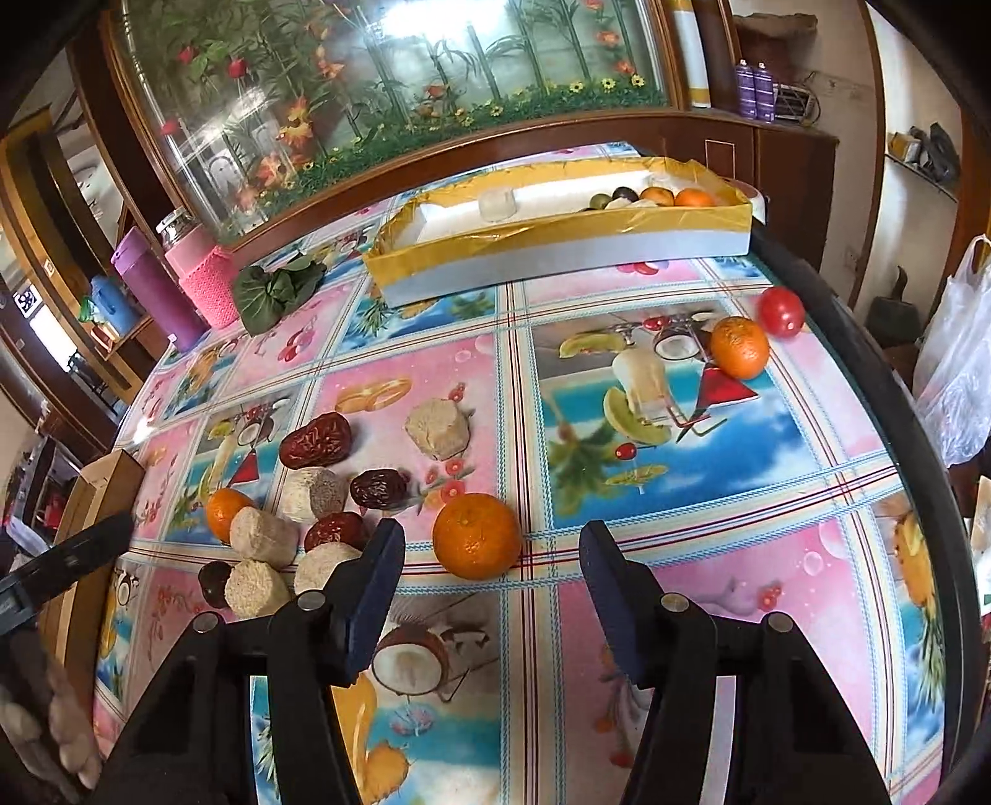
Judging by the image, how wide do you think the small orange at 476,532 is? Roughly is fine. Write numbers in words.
three centimetres
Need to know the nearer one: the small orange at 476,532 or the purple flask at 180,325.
the small orange
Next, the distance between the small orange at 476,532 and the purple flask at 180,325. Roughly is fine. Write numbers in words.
fifty-nine centimetres
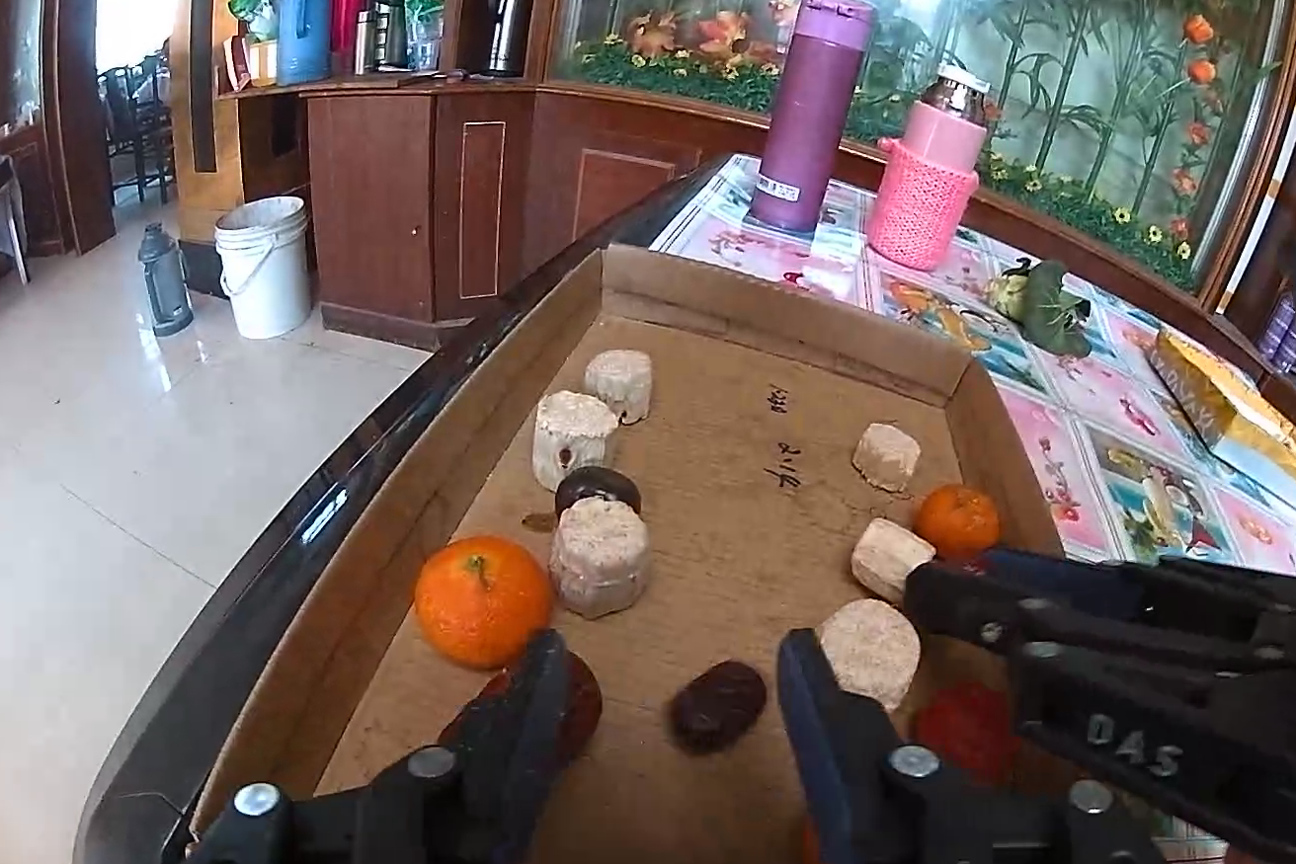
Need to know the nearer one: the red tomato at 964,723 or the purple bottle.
the red tomato
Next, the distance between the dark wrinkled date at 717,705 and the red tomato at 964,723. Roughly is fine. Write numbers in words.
seven centimetres
